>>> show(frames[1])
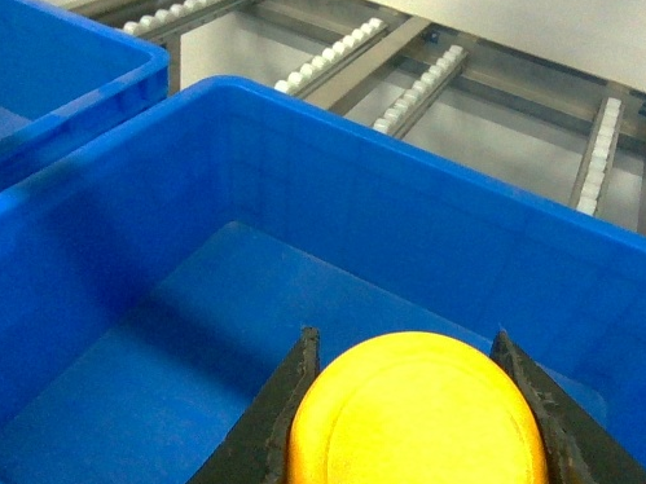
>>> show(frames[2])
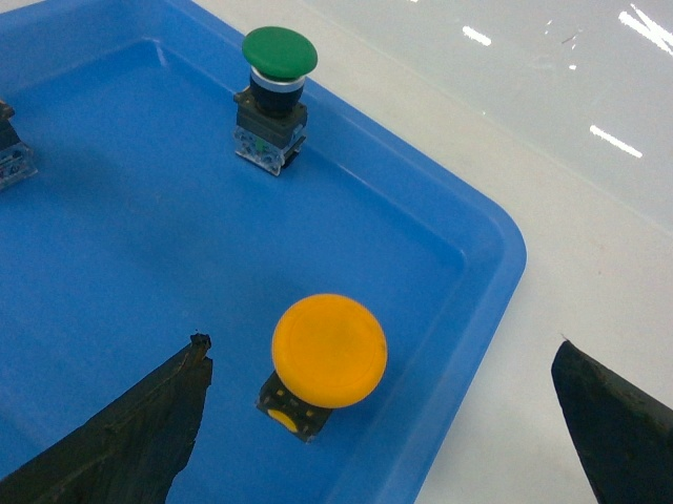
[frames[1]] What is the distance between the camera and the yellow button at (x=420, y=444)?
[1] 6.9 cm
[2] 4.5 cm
[1]
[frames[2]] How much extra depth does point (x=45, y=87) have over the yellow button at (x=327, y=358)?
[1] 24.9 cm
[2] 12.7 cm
[2]
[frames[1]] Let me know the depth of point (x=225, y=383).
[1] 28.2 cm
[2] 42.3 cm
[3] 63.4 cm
[2]
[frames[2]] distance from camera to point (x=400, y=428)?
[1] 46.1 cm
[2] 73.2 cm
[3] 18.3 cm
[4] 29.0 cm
[3]
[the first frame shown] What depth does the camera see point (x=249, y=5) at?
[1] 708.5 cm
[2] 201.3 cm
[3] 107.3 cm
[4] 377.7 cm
[3]
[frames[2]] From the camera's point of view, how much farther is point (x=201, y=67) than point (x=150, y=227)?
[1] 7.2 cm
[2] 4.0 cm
[1]
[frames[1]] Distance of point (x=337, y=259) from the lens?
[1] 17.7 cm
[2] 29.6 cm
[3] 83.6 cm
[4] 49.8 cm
[4]
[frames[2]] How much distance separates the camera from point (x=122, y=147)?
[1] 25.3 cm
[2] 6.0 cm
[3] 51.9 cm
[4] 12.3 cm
[1]
